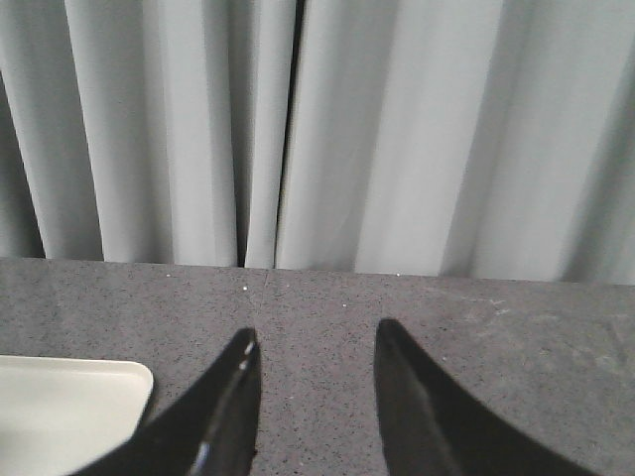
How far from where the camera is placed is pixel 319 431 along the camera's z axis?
45.0 centimetres

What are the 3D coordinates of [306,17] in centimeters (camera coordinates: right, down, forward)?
(-0.9, -23.1, 54.1)

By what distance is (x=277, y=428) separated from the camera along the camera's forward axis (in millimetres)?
451

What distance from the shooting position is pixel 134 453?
66 mm

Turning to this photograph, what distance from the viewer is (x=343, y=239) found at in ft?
2.311

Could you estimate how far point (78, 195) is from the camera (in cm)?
68.0

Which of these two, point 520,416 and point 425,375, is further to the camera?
point 520,416

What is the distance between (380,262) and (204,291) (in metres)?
0.257

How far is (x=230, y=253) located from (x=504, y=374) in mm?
377

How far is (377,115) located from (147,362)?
398 millimetres

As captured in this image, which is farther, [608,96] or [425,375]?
[608,96]

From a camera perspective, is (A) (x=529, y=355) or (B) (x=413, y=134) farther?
(B) (x=413, y=134)

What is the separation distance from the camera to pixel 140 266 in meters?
0.679

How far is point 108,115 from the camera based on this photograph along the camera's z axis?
0.595m

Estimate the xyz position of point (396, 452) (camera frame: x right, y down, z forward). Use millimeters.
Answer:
(15, 43, 93)

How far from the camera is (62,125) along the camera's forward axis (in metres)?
0.630

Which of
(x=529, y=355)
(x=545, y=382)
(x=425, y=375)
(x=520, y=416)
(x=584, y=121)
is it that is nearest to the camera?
(x=425, y=375)

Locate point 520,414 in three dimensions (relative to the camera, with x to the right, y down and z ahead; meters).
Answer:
(0.201, 0.183, 0.480)

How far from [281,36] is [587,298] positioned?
20.29 inches

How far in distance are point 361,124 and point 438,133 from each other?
0.314ft

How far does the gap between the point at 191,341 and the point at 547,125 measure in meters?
0.503

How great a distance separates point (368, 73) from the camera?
59.4 cm

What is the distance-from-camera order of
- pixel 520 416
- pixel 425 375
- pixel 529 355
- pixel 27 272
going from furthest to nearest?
pixel 27 272
pixel 529 355
pixel 520 416
pixel 425 375
